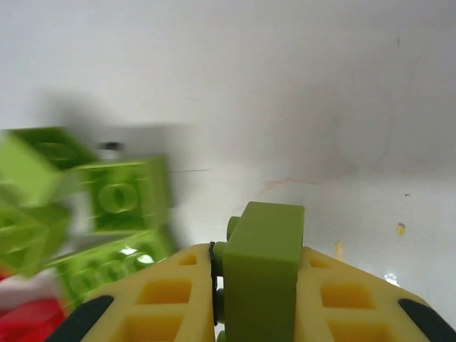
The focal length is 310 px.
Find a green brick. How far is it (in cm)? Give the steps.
Position in the image: (261, 258)
Edges: (224, 270), (296, 276)
Size in pixels = sqrt((296 - 224)**2 + (276 - 270)**2) = 72 px
Physical size ~ 1.7 cm
Depth = focal length * physical size / size in pixels = 310 * 1.7 / 72 = 7.3 cm
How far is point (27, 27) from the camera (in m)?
0.16
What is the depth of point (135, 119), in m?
0.15
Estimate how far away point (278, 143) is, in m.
0.14
